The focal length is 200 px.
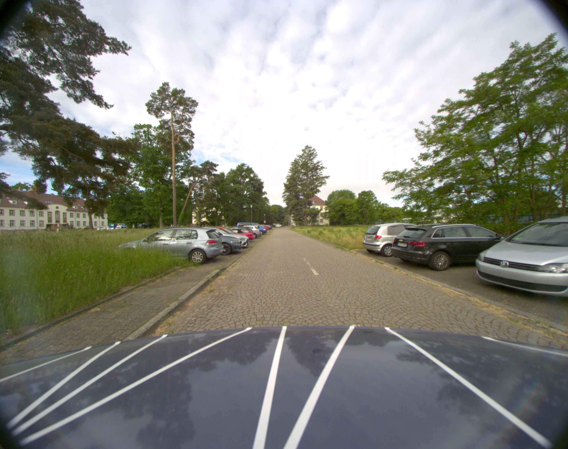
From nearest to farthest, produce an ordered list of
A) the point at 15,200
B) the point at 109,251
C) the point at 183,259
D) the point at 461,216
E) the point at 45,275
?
the point at 45,275 → the point at 109,251 → the point at 183,259 → the point at 15,200 → the point at 461,216

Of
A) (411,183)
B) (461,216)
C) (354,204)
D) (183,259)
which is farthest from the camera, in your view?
(354,204)

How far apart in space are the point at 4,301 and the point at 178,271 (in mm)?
3729

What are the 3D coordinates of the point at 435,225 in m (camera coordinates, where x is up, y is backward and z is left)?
(0.07, -12.18, -9.15)

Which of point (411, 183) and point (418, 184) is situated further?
point (411, 183)

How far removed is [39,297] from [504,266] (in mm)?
8184

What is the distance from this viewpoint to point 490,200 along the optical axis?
35.3ft

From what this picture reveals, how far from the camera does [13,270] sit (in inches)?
135

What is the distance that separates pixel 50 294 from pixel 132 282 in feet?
4.75

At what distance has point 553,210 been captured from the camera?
482 inches

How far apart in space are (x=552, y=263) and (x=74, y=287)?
29.4 ft

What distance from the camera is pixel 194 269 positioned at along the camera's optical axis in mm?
7468

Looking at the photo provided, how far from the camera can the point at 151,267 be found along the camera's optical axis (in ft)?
18.7

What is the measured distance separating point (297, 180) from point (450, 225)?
6276 centimetres

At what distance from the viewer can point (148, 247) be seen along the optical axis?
6.29 m

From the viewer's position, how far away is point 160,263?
6.16 meters

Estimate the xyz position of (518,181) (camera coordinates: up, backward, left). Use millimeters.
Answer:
(1989, -8843, -10329)

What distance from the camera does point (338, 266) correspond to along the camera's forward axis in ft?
25.0

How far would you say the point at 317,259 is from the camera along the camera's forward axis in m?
9.19

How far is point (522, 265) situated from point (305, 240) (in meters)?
15.3

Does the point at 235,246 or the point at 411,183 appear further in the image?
the point at 411,183

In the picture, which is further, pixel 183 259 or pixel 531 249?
pixel 183 259

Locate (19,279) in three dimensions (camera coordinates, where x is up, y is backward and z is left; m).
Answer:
(-0.87, -3.31, 4.40)
